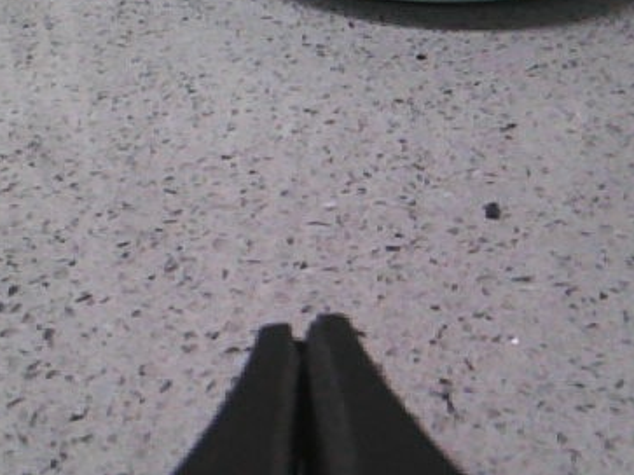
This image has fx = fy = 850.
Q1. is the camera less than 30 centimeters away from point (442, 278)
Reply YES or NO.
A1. YES

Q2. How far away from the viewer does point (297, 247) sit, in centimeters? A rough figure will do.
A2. 19 centimeters

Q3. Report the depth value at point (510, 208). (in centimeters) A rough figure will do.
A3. 20 centimeters

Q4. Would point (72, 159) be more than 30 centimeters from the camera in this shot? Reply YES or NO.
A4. NO

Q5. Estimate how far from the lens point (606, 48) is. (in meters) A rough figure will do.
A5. 0.26 meters

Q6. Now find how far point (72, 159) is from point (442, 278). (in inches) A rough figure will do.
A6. 4 inches

